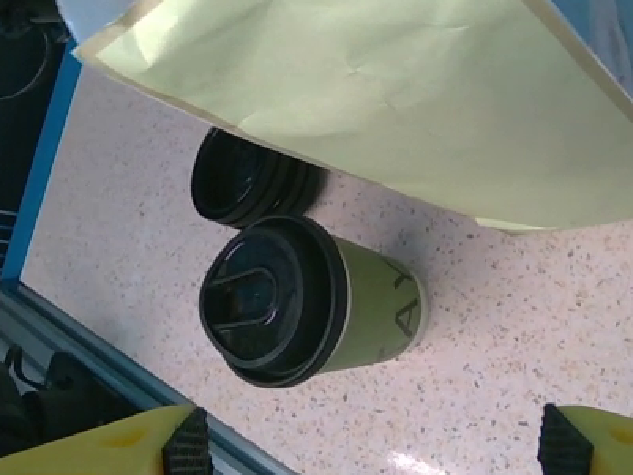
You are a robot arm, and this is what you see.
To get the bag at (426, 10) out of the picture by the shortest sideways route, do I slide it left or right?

Right

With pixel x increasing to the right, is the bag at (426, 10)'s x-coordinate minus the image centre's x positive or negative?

Positive

